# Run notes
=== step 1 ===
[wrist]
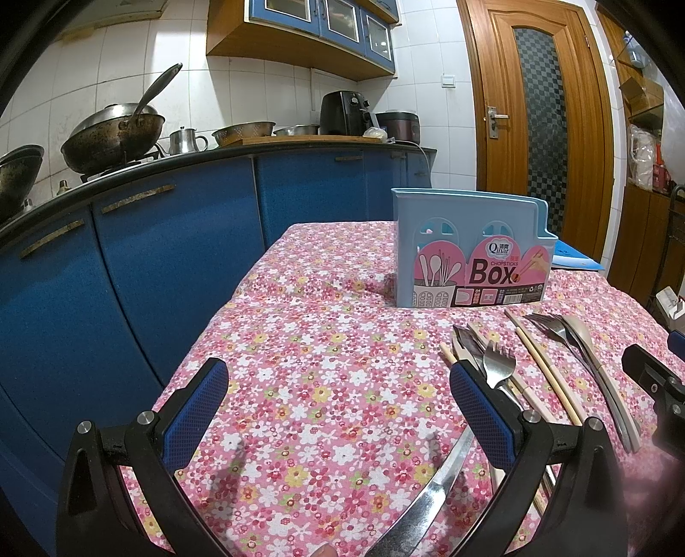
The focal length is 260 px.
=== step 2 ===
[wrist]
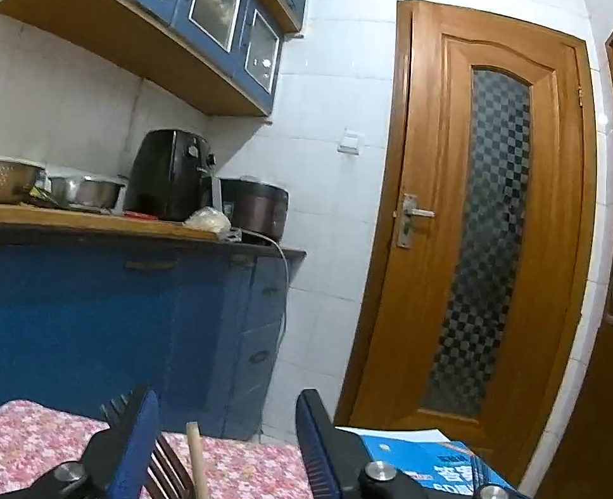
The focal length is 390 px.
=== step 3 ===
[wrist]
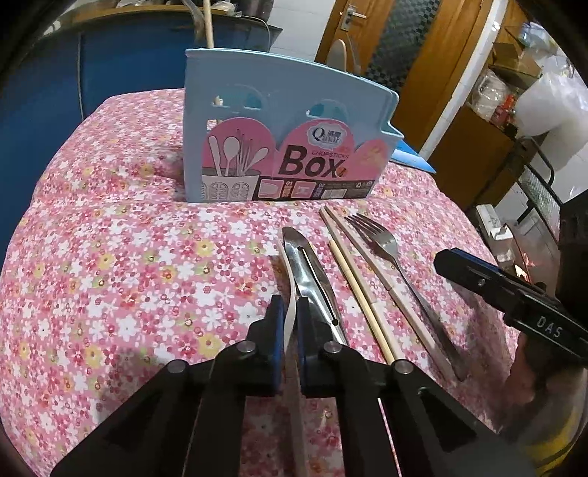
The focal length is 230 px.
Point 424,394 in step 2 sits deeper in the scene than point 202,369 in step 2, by 36.5 centimeters.
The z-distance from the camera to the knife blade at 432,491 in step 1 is 9.6 centimeters.
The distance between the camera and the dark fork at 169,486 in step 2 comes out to 10.2 centimeters.
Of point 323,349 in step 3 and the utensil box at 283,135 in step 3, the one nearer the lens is point 323,349 in step 3.
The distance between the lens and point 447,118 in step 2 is 129.9 centimeters.
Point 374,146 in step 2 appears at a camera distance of 146.8 centimeters.
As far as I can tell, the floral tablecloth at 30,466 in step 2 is 22.9 centimeters from the camera.
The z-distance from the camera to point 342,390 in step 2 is 142.6 centimeters.
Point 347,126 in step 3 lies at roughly 14.8 centimeters from the camera.
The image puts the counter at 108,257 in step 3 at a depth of 11.1 centimeters.
